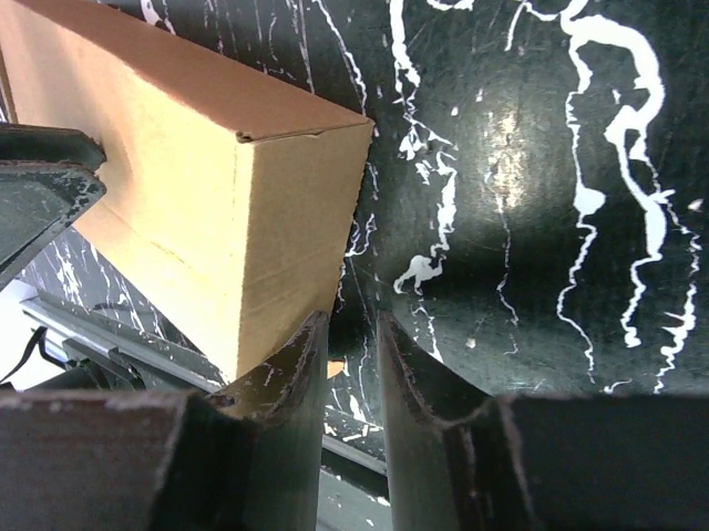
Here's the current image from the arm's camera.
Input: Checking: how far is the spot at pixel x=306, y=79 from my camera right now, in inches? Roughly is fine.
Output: about 6 inches
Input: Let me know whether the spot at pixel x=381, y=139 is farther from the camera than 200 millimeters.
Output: nope
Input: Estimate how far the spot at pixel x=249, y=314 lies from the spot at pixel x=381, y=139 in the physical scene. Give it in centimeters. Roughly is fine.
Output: about 7 centimeters
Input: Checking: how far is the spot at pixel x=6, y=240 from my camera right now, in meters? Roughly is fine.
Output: about 0.14 meters
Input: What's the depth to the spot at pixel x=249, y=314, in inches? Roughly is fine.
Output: about 5 inches
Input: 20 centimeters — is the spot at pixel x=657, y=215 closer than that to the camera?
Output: yep
